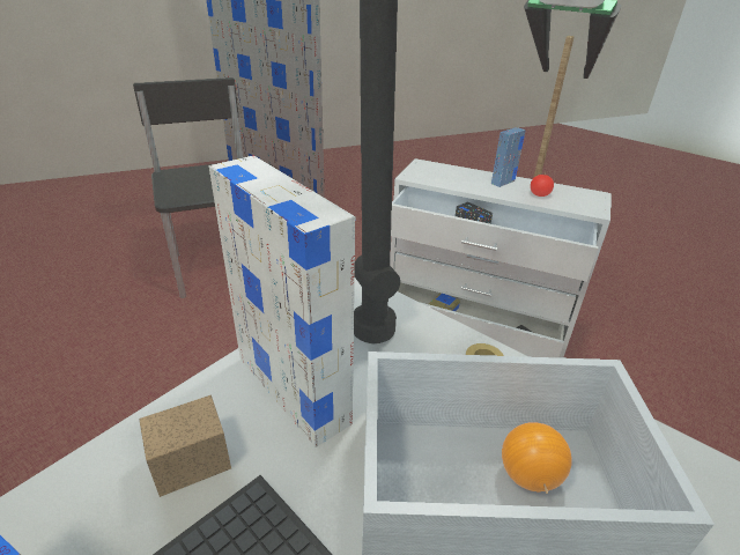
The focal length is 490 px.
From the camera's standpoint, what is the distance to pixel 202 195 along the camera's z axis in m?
2.082

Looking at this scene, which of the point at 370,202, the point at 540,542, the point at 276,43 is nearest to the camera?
the point at 540,542

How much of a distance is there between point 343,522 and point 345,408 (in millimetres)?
129

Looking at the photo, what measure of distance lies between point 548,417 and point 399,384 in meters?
0.201

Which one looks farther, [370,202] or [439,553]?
[370,202]

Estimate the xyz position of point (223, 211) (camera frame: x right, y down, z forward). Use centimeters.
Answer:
(-17.2, -7.8, 57.6)

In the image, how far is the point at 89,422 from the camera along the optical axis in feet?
5.446

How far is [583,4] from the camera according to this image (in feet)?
1.902

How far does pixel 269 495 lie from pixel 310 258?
10.93 inches

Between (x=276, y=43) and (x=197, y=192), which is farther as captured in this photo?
(x=276, y=43)

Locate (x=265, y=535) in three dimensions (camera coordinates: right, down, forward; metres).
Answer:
(-0.108, 0.266, 0.505)

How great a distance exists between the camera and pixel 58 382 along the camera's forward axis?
1805 mm

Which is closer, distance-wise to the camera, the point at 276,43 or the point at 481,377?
the point at 481,377

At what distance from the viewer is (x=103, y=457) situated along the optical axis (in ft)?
1.941

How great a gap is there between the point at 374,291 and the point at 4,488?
1.452 m

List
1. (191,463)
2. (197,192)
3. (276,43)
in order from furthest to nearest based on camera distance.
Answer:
(276,43), (197,192), (191,463)

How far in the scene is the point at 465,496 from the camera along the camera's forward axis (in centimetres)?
56.0

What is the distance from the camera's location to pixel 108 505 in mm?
542

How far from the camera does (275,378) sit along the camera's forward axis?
639 mm

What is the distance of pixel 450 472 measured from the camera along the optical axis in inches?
23.04

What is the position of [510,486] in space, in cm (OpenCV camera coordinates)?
(16.4, 24.4, 57.2)

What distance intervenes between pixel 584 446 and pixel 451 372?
0.669 ft

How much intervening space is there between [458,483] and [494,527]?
14.6 centimetres
